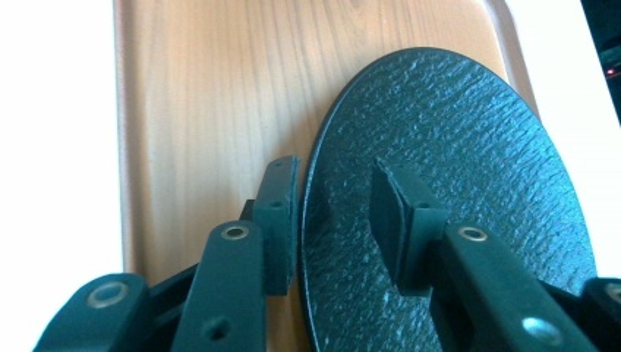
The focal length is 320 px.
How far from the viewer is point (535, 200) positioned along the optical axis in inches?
7.62

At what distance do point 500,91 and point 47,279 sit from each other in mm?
230

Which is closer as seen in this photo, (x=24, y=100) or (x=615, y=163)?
(x=24, y=100)

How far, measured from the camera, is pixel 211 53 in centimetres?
12.7

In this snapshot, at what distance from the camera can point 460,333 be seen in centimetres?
6.4

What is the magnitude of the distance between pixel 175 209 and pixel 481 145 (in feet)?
0.542

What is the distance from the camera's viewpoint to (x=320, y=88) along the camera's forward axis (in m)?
0.150

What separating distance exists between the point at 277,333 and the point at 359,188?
6.1 centimetres

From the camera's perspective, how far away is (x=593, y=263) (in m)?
0.201

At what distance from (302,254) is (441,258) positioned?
39mm

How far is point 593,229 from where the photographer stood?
0.261 metres

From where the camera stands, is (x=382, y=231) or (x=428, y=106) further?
(x=428, y=106)

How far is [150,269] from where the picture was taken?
100 mm

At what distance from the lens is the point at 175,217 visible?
0.107 meters

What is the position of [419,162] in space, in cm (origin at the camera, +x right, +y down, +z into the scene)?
(5.5, -0.7, 16.0)

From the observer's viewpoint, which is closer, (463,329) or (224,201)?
(463,329)

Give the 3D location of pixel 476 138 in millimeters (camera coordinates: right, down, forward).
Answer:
(96, -21, 182)
